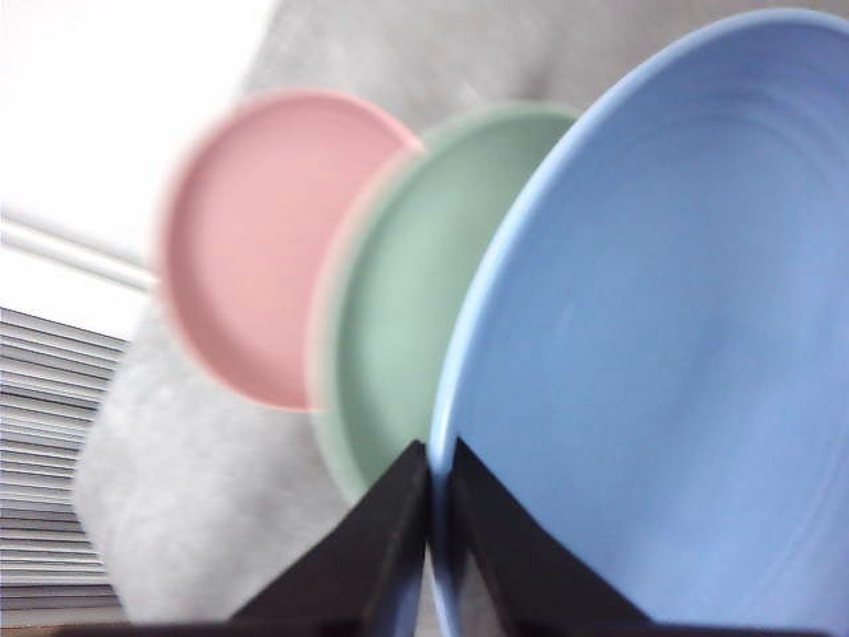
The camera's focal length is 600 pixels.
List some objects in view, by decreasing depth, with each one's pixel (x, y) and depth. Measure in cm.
- pink plate: [252, 216], 36.7 cm
- green plate: [395, 295], 24.3 cm

